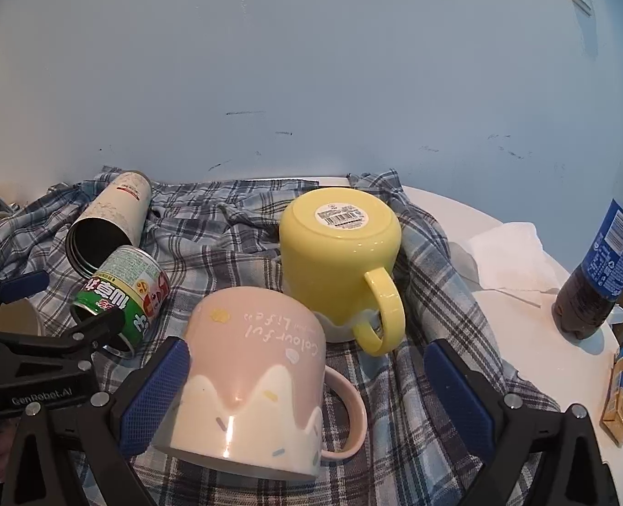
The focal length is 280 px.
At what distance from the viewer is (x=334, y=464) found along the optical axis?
133 mm

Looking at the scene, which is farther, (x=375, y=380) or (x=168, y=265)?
(x=168, y=265)

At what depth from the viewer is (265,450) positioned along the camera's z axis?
8.2 centimetres

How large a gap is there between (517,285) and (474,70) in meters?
0.34

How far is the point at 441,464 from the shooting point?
11.6 cm

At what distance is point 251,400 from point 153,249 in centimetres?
25.2

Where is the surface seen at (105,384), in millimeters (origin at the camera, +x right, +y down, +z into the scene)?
(-160, 102, 157)

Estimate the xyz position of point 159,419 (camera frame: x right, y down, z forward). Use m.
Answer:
(-0.051, 0.056, 0.073)

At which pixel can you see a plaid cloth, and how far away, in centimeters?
(223, 237), 27.9 centimeters

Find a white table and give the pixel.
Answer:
(580, 365)

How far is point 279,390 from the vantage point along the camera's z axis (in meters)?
0.10

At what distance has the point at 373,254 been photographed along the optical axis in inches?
6.30

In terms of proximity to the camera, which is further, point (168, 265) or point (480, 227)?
point (480, 227)

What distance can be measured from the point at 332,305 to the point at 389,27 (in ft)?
1.26

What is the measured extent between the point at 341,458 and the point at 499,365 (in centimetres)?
11.1

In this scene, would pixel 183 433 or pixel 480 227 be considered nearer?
pixel 183 433

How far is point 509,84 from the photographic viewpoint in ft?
1.10

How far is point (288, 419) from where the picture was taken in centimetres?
9.6

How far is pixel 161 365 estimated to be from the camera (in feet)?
0.27
